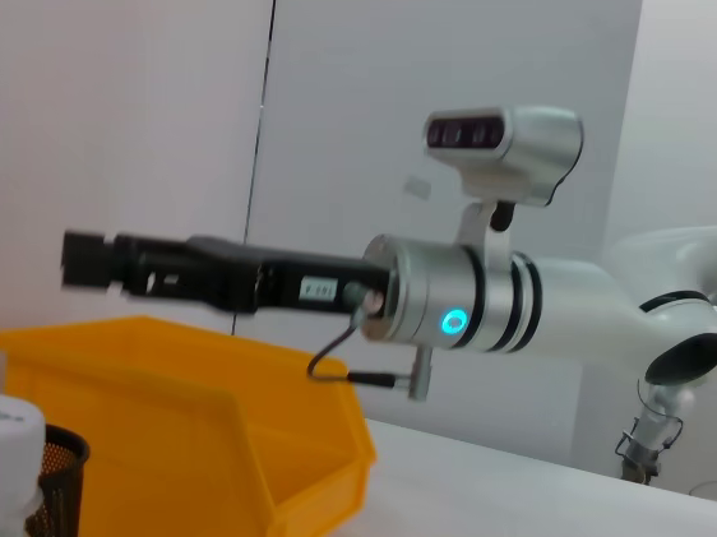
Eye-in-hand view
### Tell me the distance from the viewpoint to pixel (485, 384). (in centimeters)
85.5

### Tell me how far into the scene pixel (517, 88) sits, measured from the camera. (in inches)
32.9

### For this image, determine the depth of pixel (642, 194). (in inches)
88.7

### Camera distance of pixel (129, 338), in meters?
0.600

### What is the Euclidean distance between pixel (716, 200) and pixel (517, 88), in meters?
1.570

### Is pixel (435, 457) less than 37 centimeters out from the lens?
No.

